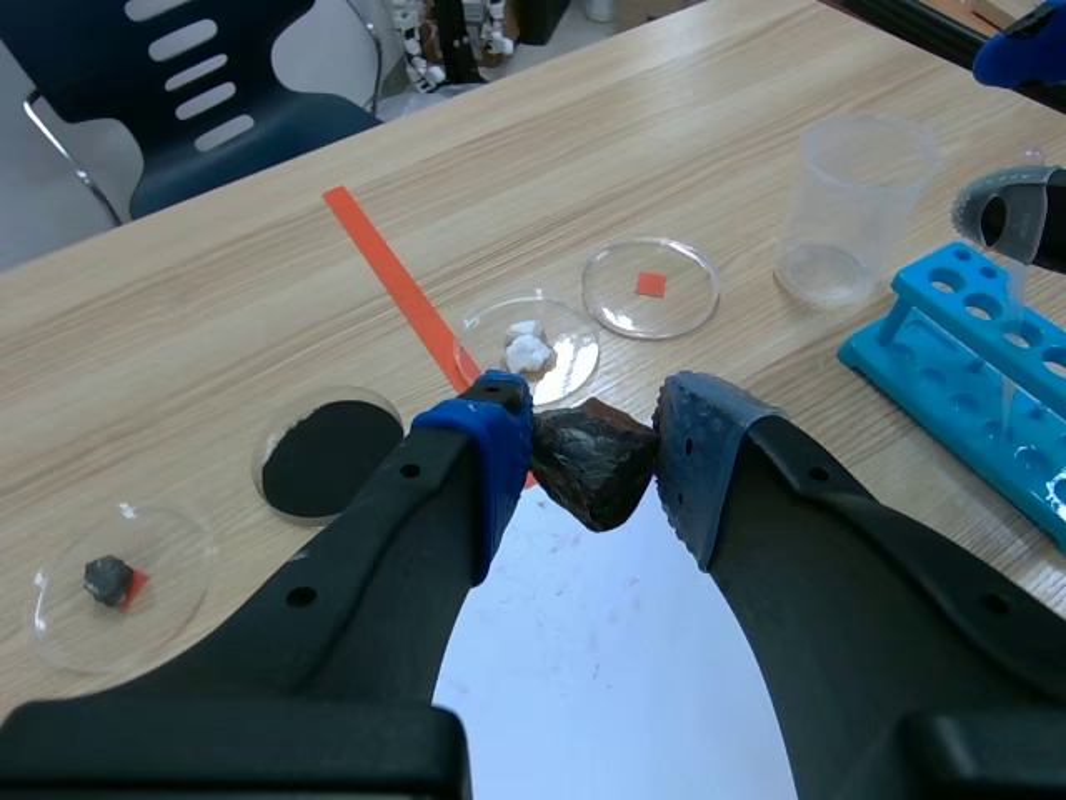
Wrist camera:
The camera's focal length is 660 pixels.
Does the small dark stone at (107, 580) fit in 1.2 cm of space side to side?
No.
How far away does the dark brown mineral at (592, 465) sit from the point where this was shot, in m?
The depth of the dark brown mineral at (592, 465) is 0.134 m.
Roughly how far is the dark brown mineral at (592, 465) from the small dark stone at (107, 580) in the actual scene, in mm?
The small dark stone at (107, 580) lies at a distance from the dark brown mineral at (592, 465) of about 303 mm.
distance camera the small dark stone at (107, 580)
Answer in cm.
In this image, the depth of the small dark stone at (107, 580) is roughly 32.3 cm.
